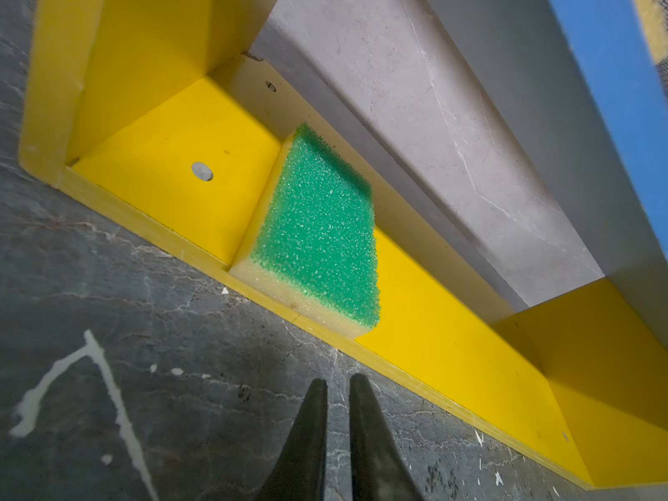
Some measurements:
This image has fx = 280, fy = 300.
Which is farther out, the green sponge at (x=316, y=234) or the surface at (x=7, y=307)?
The green sponge at (x=316, y=234).

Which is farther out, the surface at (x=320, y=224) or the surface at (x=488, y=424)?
The surface at (x=488, y=424).

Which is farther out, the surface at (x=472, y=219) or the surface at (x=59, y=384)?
The surface at (x=472, y=219).

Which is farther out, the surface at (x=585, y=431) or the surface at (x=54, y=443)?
The surface at (x=585, y=431).

